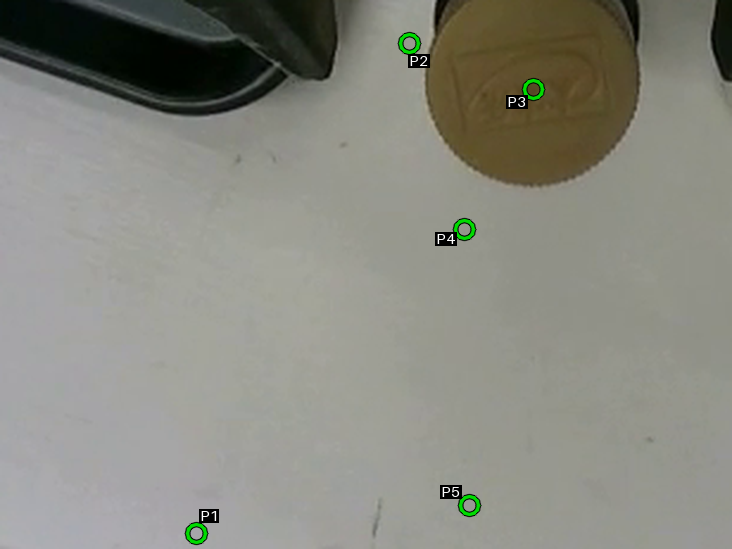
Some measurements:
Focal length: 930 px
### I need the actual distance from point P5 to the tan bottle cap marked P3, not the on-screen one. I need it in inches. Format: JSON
{"estimate_in": 9.2}

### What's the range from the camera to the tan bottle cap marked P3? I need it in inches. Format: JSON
{"estimate_in": 4.6}

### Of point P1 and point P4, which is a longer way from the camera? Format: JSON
{"estimate": "point P1"}

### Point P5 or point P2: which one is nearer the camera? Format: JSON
{"estimate": "point P2"}

